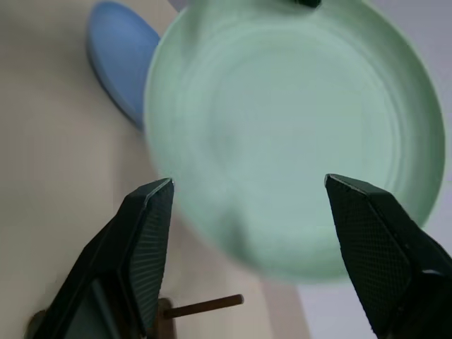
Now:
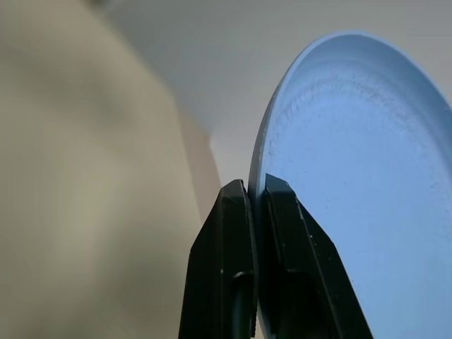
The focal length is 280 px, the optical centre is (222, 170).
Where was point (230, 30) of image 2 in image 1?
out of view
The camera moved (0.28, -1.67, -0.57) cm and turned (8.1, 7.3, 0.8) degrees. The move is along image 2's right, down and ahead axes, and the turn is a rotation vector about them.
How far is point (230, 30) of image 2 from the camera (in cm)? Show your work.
In image 1: out of view, so can't triangulate
Estimated depth ≈ 83.8 cm
